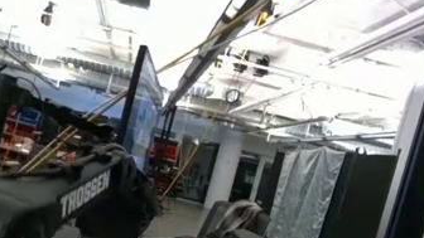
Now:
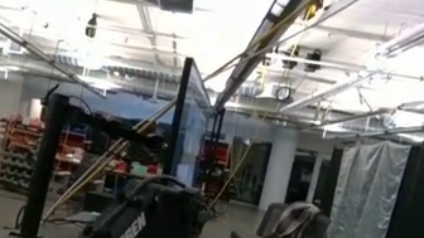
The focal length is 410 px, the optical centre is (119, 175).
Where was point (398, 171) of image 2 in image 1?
[333, 175]
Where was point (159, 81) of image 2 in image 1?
[113, 75]
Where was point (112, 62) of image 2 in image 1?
[67, 53]
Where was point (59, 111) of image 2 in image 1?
[6, 91]
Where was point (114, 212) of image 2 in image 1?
moved
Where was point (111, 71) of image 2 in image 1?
[66, 62]
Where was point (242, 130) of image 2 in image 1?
[192, 129]
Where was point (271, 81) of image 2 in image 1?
[222, 83]
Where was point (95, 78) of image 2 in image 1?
[48, 68]
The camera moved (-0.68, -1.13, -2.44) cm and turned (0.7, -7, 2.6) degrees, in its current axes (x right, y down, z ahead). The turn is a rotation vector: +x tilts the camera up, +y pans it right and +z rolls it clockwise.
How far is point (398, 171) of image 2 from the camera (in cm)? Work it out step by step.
Same point in image 1: (333, 175)
Lens distortion: small
Corrected for the turn = (333, 175) rotated by (-0.7, 7, -2.6) degrees = (401, 169)
Parallax in x = 401 − 398 = 3 px, too small to triangulate
Estimated depth ≈ 319.0 cm
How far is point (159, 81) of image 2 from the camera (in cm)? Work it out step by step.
Same point in image 1: (113, 75)
Lens distortion: small
Corrected for the turn = (113, 75) rotated by (-0.7, 7, -2.6) degrees = (159, 79)
Parallax in y = 79 − 81 = -2 px, too small to triangulate
Estimated depth ≈ 489.6 cm
